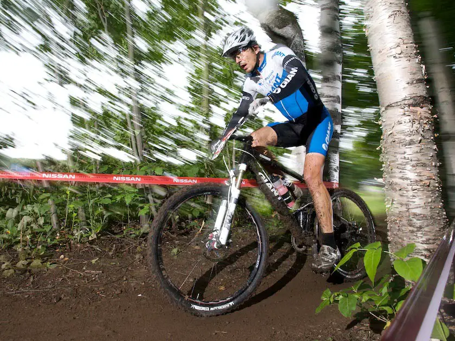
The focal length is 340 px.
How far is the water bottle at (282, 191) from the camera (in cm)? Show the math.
Endpoints: (271, 174), (291, 208)
Physical size ≈ 37.3 cm
Size in the image = √((291 - 271)² + (208 - 174)²) = 39 px
Depth = focal length · physical size / size in the image = 340 · 37.3 / 39 = 325.2 cm
